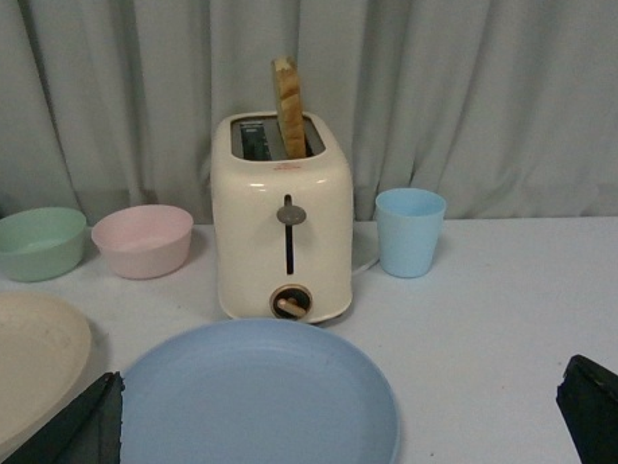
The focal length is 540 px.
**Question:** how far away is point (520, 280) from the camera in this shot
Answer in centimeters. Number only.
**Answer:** 61

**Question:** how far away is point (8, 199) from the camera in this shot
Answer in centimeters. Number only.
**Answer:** 67

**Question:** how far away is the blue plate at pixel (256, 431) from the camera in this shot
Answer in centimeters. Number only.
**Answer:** 40

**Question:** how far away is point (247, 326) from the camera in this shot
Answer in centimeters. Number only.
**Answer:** 49

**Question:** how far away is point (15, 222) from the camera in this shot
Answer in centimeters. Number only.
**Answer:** 64

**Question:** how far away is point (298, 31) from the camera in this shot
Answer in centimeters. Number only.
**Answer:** 58

